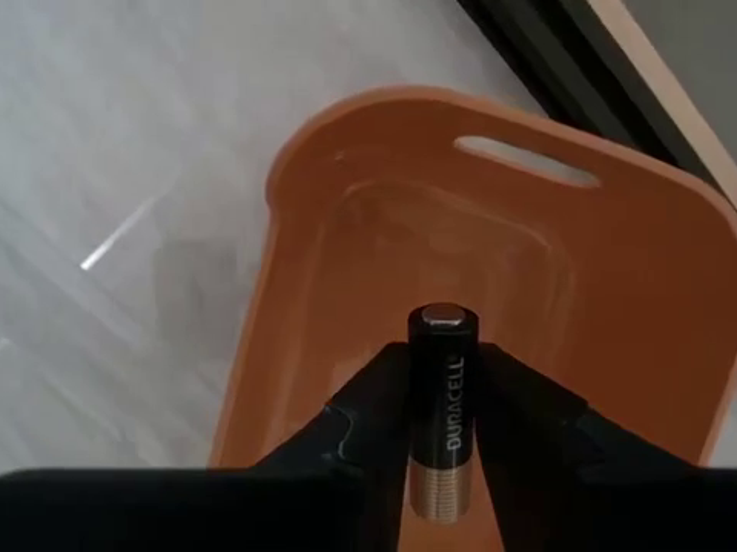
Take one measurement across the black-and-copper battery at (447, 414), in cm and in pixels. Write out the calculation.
True span ≈ 1.1 cm
Opposite edges: (413, 414), (473, 414)
Span in pixels = 473 - 413 = 60 px
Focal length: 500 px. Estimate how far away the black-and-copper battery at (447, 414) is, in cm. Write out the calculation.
Distance from the camera = focal length · true span / span in pixels = 500 · 1.1 / 60 = 9.2 cm
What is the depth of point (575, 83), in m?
0.140
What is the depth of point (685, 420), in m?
0.112
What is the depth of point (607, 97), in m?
0.141
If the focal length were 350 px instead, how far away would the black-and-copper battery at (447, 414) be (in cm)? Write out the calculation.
Distance from the camera = focal length · true span / span in pixels = 350 · 1.1 / 60 = 6.4 cm
